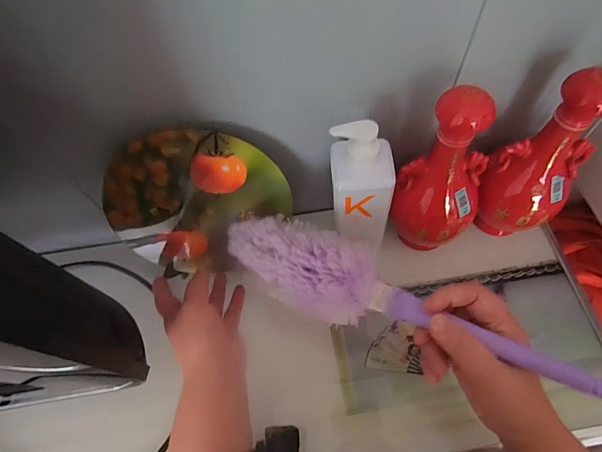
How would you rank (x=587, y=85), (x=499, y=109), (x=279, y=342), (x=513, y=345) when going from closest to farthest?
(x=513, y=345)
(x=587, y=85)
(x=499, y=109)
(x=279, y=342)

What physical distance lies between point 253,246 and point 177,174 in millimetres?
103

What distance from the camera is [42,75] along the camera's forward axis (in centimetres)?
31.5

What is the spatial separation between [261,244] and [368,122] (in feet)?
0.503

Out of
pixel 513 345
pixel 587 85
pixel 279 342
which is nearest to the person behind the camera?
pixel 513 345

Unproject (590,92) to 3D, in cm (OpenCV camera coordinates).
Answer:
(24.4, -11.2, 29.1)

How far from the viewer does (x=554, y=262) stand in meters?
0.437

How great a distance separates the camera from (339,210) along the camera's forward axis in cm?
36.6

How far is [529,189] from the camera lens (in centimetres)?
38.7

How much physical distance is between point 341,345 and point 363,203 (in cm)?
18.0

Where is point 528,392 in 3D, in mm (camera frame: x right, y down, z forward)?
(166, 121, 254)

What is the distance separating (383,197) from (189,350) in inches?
8.85

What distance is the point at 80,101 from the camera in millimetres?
340

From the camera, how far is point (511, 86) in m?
0.374

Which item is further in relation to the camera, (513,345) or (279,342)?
(279,342)

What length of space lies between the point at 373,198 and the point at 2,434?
0.469 m

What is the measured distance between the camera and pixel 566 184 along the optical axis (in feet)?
1.216

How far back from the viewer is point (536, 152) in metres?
0.359

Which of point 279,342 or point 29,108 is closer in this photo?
point 29,108

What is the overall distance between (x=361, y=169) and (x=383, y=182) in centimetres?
2.4

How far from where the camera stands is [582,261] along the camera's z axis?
1.642ft

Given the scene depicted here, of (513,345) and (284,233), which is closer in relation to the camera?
(513,345)

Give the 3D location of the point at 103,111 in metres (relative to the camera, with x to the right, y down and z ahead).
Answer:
(-0.187, -0.109, 0.355)
